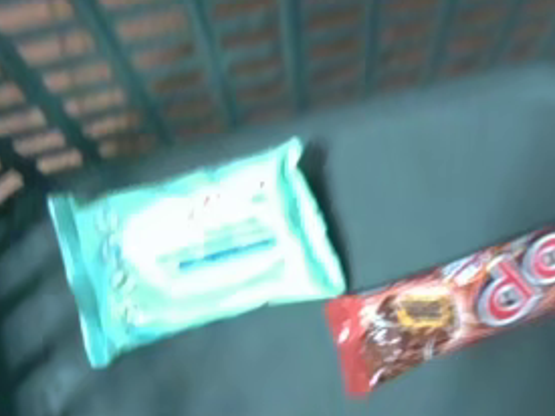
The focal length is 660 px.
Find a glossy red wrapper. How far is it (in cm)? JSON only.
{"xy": [537, 275], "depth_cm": 34.6}
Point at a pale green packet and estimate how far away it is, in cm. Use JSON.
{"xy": [192, 249], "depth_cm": 32.2}
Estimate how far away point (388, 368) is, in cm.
33.3
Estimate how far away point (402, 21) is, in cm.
29.8
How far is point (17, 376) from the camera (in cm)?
32.7
